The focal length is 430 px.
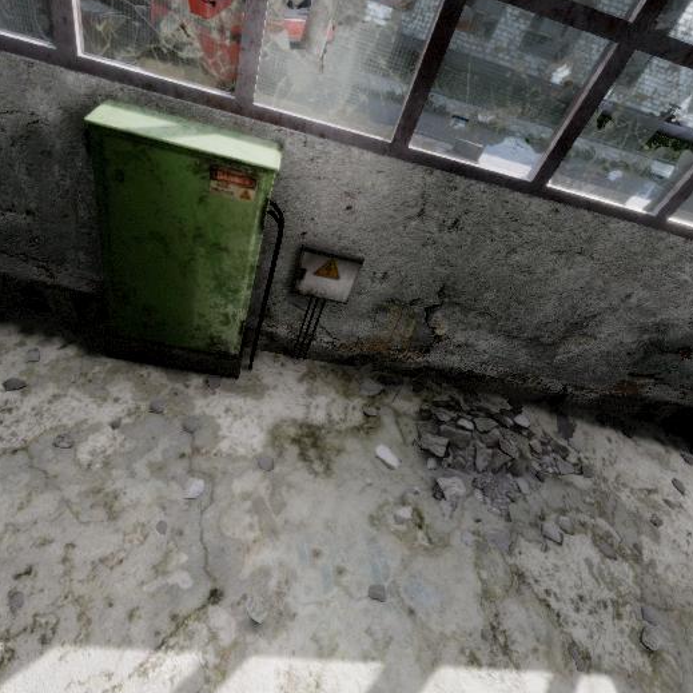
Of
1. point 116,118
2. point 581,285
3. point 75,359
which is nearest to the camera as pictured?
point 116,118

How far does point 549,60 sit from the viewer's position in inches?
938

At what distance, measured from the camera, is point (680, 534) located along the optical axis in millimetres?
5252

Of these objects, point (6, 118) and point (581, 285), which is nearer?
point (6, 118)

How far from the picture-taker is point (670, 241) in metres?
4.34

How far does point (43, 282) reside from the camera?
4266mm

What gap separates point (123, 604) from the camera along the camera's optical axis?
308 cm

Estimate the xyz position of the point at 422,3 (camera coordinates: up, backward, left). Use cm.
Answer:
(1749, -2137, -380)

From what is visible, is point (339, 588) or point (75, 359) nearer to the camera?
point (339, 588)

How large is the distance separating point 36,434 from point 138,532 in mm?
1313

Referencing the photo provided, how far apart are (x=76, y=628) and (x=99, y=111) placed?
3.64 meters

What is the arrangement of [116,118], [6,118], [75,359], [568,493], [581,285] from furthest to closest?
[568,493] → [581,285] → [75,359] → [6,118] → [116,118]

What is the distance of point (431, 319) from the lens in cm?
493

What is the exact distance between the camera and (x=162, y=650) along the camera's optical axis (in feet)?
9.81

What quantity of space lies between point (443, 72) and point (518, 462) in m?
22.7

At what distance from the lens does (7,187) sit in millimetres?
3525

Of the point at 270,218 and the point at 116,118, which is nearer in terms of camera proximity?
the point at 116,118

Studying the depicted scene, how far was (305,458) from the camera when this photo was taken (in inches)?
172

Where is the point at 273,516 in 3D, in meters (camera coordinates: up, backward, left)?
(-1.52, -3.87, 0.68)

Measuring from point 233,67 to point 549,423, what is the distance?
764cm

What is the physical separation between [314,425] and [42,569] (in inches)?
102

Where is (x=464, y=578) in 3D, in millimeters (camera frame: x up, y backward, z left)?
(-2100, -4061, -1047)

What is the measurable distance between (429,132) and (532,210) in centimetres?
1164
